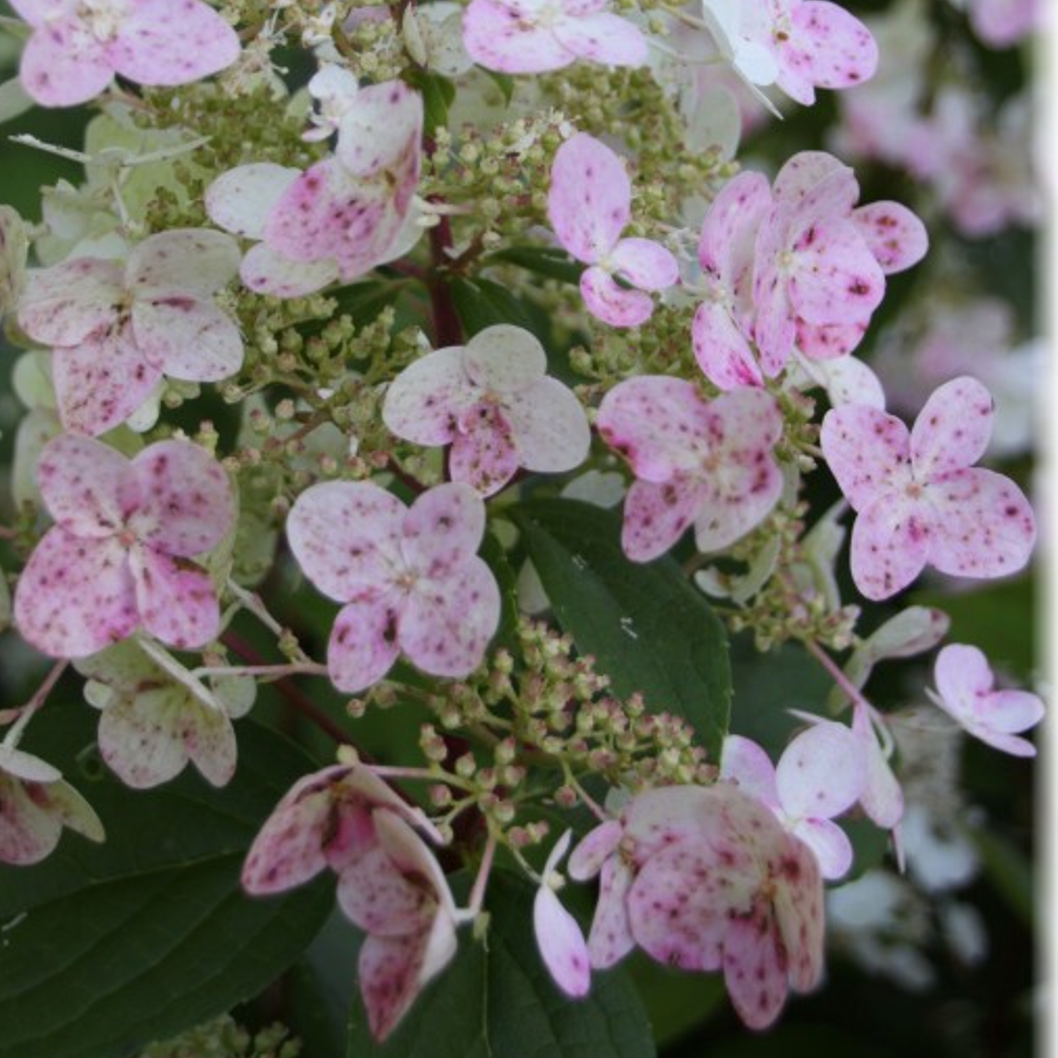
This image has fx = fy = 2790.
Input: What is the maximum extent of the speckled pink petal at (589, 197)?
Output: Roughly 0.018 m.
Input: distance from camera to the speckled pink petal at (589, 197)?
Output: Roughly 0.403 m.
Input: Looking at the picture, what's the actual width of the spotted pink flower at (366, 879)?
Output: Roughly 0.033 m.
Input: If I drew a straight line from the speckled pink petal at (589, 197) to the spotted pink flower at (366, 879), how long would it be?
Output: Roughly 0.102 m.
